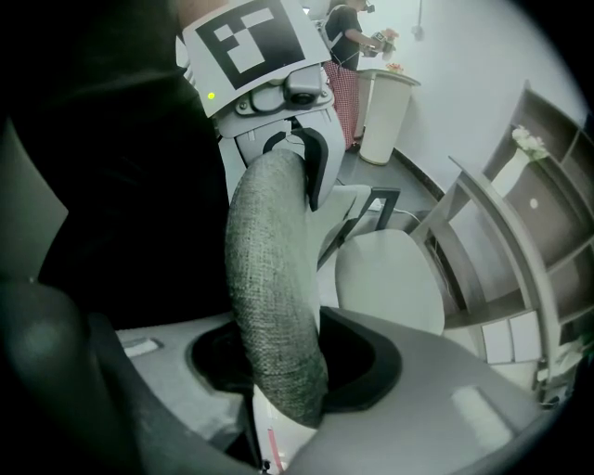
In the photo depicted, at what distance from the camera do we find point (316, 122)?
0.359ft

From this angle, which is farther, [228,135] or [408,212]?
[408,212]

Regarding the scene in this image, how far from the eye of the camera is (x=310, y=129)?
11.3cm

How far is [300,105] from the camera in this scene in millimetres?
94

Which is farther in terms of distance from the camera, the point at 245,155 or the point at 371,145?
the point at 371,145

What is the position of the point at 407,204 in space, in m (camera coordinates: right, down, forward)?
(0.796, -0.228, 0.848)

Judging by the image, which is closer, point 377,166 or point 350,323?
point 350,323

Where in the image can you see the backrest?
[274, 297]

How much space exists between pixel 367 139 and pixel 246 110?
4.589 feet

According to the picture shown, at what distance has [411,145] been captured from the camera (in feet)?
3.297

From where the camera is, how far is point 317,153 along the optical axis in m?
0.136

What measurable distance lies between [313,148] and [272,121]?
56 mm

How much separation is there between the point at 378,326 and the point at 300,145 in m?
1.618

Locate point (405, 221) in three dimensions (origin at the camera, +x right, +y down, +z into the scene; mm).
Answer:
(736, -101, 821)

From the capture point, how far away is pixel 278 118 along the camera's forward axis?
102 millimetres

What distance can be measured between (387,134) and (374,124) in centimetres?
13.8

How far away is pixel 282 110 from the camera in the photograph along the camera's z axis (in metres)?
0.099

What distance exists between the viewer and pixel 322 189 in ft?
0.508
